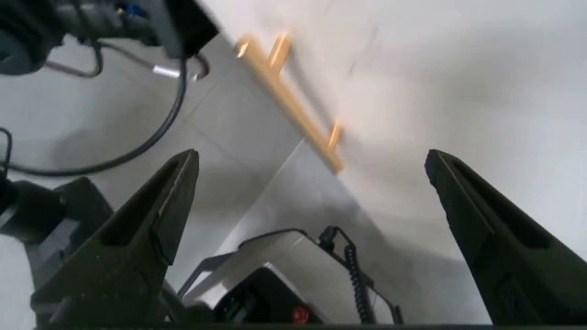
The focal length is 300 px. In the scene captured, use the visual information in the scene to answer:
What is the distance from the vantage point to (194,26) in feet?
0.851

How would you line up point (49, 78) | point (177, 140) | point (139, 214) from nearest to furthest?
point (139, 214) → point (49, 78) → point (177, 140)

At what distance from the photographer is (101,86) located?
1.890 feet

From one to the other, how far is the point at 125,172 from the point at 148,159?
0.057m

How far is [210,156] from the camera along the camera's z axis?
809 mm

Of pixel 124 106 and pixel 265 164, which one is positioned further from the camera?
pixel 265 164

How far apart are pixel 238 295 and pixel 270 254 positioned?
0.110 m

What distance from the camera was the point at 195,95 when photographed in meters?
0.702

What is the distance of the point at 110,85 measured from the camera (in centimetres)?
58.4

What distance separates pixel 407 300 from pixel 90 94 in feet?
2.433

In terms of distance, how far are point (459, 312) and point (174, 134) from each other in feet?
2.296

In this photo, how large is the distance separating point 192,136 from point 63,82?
27.6 cm

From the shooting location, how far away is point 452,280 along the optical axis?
1.904 feet

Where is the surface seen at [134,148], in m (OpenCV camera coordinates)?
(-0.353, -0.035, 0.675)

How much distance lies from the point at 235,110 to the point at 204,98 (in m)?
0.096

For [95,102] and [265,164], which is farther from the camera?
[265,164]

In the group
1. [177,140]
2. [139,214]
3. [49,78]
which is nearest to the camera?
[139,214]

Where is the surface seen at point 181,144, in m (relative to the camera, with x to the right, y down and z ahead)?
(-0.272, -0.047, 0.741)

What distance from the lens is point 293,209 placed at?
2.838ft

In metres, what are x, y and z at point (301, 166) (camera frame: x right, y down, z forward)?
(0.029, 0.009, 0.914)

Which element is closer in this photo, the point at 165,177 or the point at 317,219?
the point at 165,177

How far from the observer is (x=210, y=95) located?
72.5cm

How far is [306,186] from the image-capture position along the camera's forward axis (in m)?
0.866
